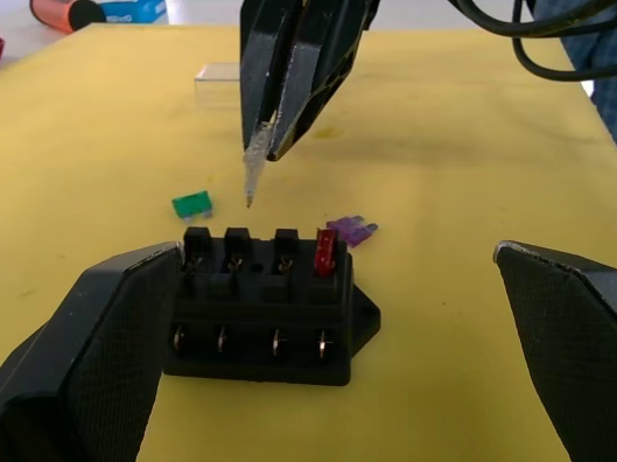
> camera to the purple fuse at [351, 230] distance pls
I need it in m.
About 0.207 meters.
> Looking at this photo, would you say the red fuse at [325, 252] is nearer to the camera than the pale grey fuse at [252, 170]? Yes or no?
No.
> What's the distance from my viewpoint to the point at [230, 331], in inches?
About 5.8 inches.
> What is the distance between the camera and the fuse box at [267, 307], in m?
About 0.143 meters.
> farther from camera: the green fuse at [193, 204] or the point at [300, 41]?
The green fuse at [193, 204].
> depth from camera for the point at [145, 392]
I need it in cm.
About 7.8 centimeters.
